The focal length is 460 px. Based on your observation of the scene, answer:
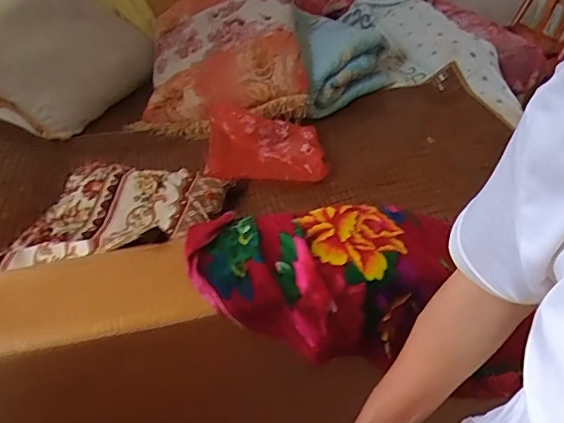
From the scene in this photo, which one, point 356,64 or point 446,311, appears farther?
point 356,64

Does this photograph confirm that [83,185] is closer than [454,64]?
Yes

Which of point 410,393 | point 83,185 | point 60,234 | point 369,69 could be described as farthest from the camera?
point 369,69

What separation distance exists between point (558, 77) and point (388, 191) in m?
0.991

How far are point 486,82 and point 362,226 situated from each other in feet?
3.924

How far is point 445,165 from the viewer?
1307 mm

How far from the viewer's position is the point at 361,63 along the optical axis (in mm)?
1568

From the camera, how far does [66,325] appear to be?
595 mm

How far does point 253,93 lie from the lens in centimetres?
140.6

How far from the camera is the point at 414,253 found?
69.1 cm

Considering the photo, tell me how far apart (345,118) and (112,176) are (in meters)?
0.730

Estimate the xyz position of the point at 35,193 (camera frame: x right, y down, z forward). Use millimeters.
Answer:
(-602, -44, 1134)

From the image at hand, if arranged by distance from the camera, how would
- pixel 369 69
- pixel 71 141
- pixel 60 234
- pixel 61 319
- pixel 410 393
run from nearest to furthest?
pixel 410 393 → pixel 61 319 → pixel 60 234 → pixel 71 141 → pixel 369 69

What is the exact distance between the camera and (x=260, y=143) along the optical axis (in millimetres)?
1309

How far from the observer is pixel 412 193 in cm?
122.5

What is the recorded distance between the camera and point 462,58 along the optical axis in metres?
1.649

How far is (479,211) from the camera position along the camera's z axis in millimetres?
355

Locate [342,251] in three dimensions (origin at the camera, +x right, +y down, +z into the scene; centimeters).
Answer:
(8.6, 5.7, 65.6)

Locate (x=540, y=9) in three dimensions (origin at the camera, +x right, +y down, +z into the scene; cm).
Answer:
(134.0, -104.7, 240.5)

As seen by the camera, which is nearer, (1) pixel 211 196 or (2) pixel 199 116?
(1) pixel 211 196

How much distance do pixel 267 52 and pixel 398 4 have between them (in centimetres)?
88.9

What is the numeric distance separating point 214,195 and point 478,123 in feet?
2.784

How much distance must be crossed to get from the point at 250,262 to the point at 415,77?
52.02 inches
